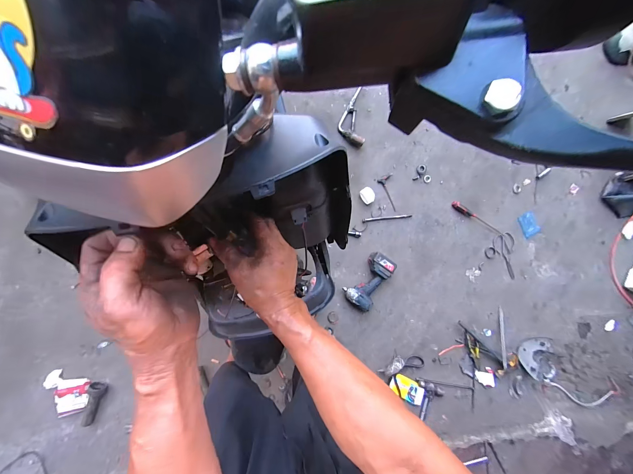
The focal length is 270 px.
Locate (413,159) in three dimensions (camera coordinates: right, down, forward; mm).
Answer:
(447, -356, 1245)

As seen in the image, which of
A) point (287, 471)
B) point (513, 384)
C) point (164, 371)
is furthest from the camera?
point (513, 384)

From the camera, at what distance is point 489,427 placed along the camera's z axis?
3.955 ft

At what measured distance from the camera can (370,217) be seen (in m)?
1.21

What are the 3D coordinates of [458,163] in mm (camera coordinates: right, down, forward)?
(666, -345, 1268)

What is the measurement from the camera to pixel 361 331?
120.4cm

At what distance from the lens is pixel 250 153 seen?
0.889ft

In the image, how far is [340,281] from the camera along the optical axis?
46.97 inches

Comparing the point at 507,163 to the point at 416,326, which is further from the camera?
the point at 507,163

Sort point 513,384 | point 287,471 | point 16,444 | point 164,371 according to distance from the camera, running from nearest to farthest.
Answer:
1. point 164,371
2. point 287,471
3. point 16,444
4. point 513,384

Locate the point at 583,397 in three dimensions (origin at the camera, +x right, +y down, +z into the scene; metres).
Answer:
(1.284, 0.771, 1.296)

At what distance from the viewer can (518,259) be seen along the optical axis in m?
1.31

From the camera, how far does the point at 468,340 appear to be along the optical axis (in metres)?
1.24

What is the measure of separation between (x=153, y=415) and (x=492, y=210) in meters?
1.48

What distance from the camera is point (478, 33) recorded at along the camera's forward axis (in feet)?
0.28

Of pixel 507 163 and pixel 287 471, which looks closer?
pixel 287 471

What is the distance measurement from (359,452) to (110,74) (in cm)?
34.8

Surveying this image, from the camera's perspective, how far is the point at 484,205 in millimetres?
1297

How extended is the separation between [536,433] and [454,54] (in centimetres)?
177.1

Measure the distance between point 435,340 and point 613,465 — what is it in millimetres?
1047

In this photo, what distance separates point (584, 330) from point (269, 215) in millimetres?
1774

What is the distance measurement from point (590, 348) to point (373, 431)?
172.6 centimetres

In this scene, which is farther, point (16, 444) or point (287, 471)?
point (16, 444)
